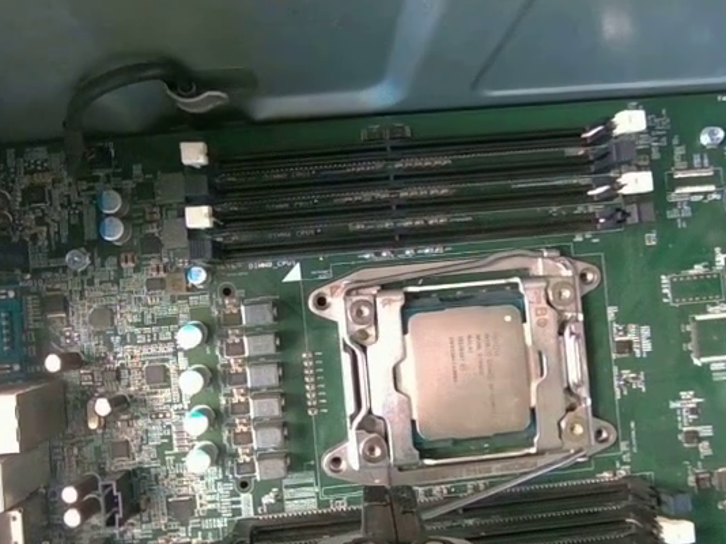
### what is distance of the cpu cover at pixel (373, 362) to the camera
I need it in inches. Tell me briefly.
Depth: 7.0 inches.

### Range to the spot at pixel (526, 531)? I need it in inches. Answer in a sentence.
I'd say 7.1 inches.

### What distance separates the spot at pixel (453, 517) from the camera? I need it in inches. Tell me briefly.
About 7.1 inches from the camera.

